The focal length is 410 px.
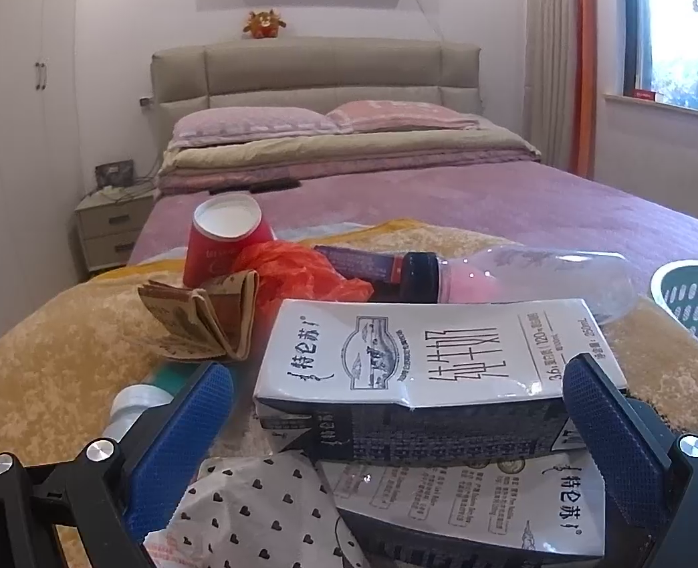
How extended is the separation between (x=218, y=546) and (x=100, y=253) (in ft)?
7.059

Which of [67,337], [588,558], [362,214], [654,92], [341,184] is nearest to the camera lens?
[588,558]

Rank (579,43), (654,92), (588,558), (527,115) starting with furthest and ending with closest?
1. (527,115)
2. (579,43)
3. (654,92)
4. (588,558)

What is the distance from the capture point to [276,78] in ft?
6.318

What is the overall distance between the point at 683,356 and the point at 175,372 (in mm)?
333

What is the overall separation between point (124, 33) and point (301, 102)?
113.3 cm

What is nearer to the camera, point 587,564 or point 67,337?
point 587,564

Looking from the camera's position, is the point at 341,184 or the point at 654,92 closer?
the point at 341,184

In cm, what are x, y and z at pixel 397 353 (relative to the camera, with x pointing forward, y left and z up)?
(15.5, -1.8, -2.7)

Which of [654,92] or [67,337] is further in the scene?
[654,92]

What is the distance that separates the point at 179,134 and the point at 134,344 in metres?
1.479

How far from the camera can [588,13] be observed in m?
1.741

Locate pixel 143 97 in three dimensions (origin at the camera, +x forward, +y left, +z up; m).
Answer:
(1.910, 1.174, 0.987)

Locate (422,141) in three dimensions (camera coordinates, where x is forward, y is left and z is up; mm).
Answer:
(1649, -306, 601)

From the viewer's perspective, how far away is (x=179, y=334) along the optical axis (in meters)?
0.249

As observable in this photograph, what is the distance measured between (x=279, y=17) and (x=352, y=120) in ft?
2.989

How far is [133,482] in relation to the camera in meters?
0.064

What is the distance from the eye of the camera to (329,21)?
2.021m

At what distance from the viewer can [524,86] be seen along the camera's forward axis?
2.482 m

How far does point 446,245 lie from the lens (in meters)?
0.389

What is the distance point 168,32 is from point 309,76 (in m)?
0.864

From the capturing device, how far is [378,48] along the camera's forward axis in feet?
6.604

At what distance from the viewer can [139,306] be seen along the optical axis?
314mm
